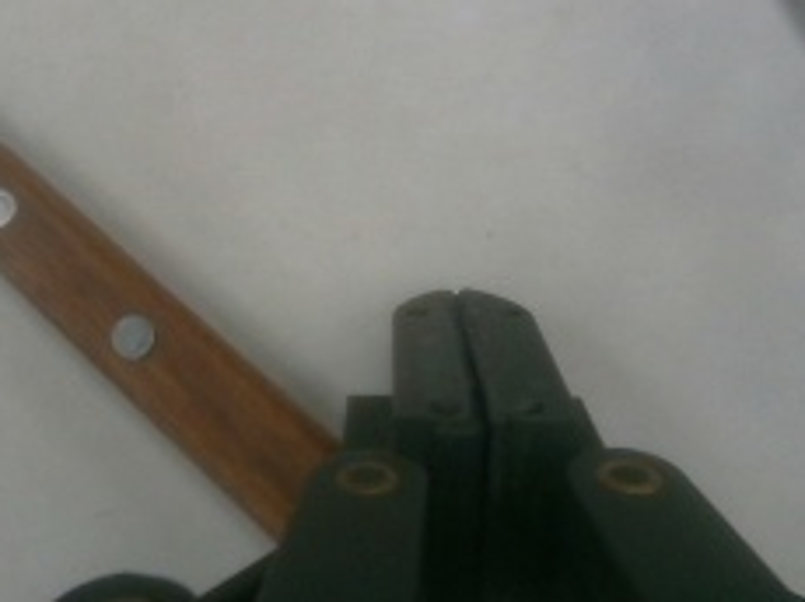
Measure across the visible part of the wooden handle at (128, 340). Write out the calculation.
Physical span ≈ 1.4 cm
Edges: (103, 368), (171, 293)
Span in the image = √((171 − 103)² + (368 − 293)²) = 101 px
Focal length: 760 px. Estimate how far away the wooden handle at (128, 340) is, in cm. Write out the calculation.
Distance from the camera = focal length × physical span ÷ span in the image = 760 × 1.4 ÷ 101 = 10.5 cm
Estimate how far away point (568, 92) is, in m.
0.12
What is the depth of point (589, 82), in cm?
11.8
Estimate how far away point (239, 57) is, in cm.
11.9
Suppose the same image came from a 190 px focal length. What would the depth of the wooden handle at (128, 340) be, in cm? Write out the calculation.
Distance from the camera = focal length × physical span ÷ span in the image = 190 × 1.4 ÷ 101 = 2.6 cm
